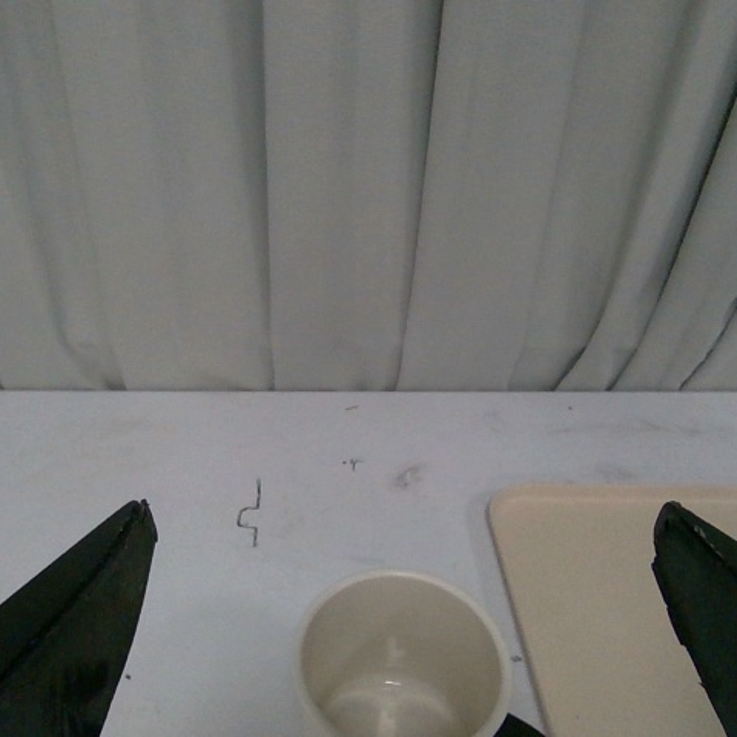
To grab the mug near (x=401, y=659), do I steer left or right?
Right.

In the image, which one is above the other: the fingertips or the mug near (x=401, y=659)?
The fingertips appear above the mug near (x=401, y=659) in the image.

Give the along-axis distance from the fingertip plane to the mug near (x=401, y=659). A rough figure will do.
Around 14 cm forward.

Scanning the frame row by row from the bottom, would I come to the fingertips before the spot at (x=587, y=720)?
No.

